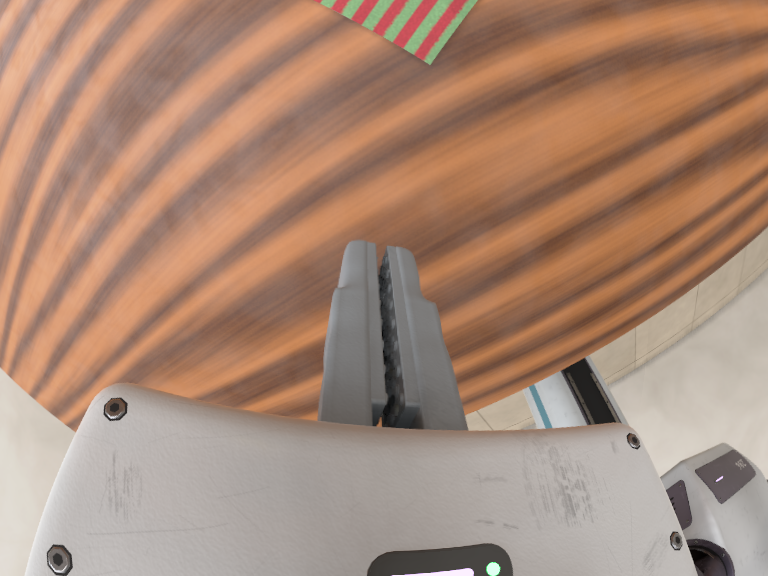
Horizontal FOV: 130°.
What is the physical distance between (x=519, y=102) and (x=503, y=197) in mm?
73

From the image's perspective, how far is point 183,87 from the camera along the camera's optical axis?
172 mm

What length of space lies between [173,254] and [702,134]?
19.60 inches

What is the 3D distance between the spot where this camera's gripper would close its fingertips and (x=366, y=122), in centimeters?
10.6

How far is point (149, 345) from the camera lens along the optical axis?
12.04 inches

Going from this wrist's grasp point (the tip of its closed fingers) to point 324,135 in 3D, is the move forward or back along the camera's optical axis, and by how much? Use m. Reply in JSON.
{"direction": "forward", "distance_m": 0.059}

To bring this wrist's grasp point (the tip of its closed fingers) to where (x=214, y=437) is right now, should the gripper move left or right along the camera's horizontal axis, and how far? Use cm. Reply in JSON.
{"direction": "left", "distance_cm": 1.9}

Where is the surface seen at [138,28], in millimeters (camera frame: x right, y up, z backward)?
(-169, 179, -139)

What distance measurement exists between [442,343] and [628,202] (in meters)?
0.27

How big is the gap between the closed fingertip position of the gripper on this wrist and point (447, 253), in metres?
0.13

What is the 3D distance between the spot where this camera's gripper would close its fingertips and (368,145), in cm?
10.1

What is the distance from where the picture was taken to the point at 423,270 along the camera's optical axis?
0.889 ft

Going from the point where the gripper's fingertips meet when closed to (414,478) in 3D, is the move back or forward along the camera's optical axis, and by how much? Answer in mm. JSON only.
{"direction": "back", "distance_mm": 104}

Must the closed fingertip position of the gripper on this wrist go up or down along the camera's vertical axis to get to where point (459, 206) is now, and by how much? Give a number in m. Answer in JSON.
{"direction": "up", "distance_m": 0.042}

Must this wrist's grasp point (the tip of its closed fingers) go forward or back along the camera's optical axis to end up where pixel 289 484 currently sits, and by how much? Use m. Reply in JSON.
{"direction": "back", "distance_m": 0.108}

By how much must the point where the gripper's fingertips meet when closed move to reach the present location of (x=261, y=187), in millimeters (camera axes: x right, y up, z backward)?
(-83, 53, -77)

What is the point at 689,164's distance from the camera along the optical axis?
0.704 ft

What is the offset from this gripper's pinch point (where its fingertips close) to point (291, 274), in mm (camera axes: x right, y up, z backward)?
(-70, -7, -121)

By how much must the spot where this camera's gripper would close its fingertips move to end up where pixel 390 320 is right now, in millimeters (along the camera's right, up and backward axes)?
(6, -27, 50)

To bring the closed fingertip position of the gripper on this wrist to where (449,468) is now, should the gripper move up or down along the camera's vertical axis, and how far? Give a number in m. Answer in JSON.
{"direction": "down", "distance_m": 0.044}
